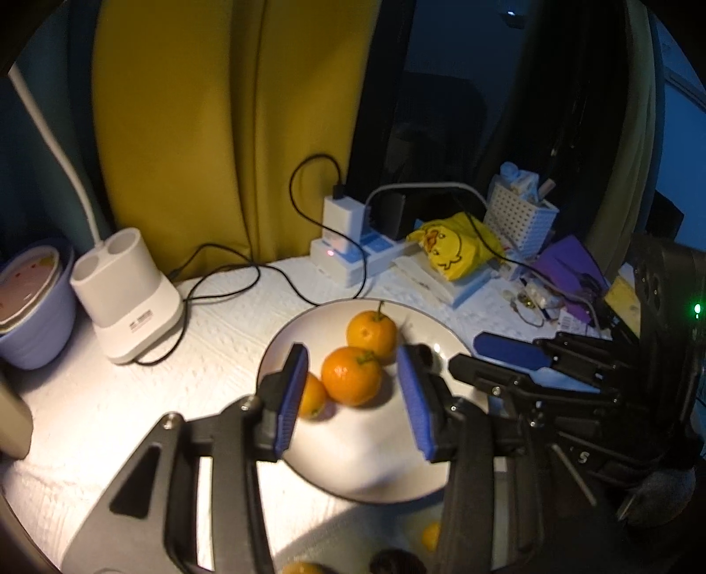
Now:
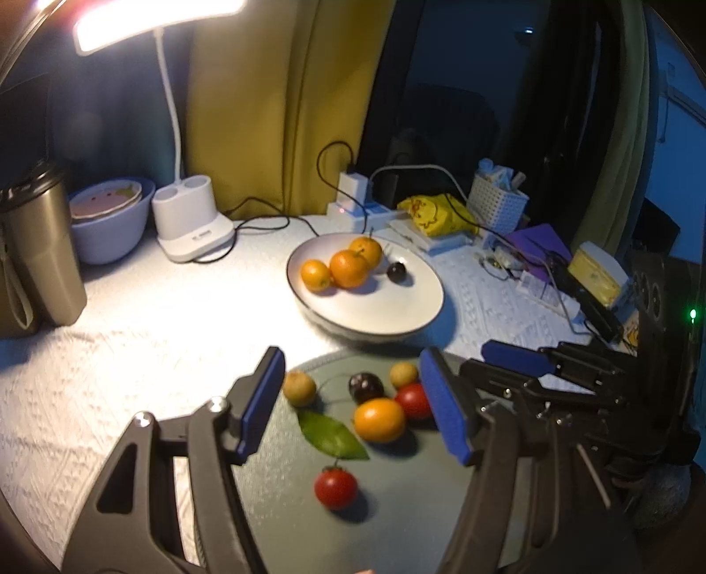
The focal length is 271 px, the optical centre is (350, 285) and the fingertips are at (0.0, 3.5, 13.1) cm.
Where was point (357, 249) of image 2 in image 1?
[361, 343]
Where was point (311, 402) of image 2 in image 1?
out of view
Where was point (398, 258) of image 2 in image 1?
[420, 336]
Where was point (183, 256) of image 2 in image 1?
[121, 358]
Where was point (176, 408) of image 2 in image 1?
out of view
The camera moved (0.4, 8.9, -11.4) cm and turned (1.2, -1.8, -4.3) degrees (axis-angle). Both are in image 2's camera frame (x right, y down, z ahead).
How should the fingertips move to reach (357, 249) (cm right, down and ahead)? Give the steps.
Same point in image 1: (361, 343)
Lens distortion: small
With the camera's turn undone = (361, 343) rotated by (-1.2, 1.8, 4.3) degrees = (365, 350)
Disparity in y = 350 − 249 = 101 px
Pixels from centre = 350 − 285 = 65 px
Depth = (focal length × move down − pixels from centre × move ahead) / disparity = (271 × 8.9 − 65 × (-11.4)) / 101 = (2411.9 − (-741)) / 101 = 3152.9 / 101 = 31.2 cm
Right of the camera = (x − centre x) × depth / focal length = (357 − 350) × 31.2 / 271 = 0.8 cm
Down from the camera = (y − centre y) × depth / focal length = (249 − 285) × 31.2 / 271 = -4.1 cm
From the fingertips = (right, down, depth) − fingertips = (0.8, -4.1, 31.2) − (0.0, 3.5, 13.1) = (0.8, -7.6, 18.1) cm
Is that point where the fingertips would close? no
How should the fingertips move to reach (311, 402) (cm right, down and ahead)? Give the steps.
Same point in image 1: out of view, so can't triangulate
Depth by eye ≈ 18.8 cm
Right of the camera ≈ -2.9 cm
Down from the camera ≈ 8.7 cm
From the fingertips = (right, down, depth) − fingertips = (-2.9, 8.7, 18.8) − (0.0, 3.5, 13.1) = (-2.9, 5.2, 5.7) cm
Is that point where the fingertips would close? no
